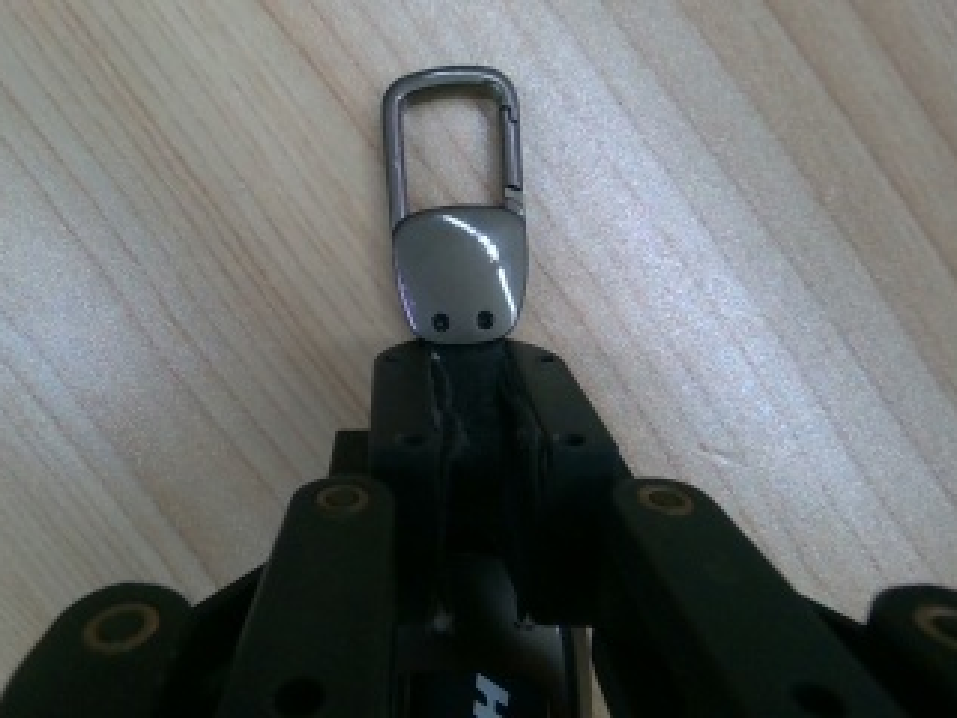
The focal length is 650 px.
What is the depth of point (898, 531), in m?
0.111
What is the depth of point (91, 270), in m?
0.109
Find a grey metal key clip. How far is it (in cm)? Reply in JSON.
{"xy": [459, 246], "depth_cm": 8.4}
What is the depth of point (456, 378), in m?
0.088
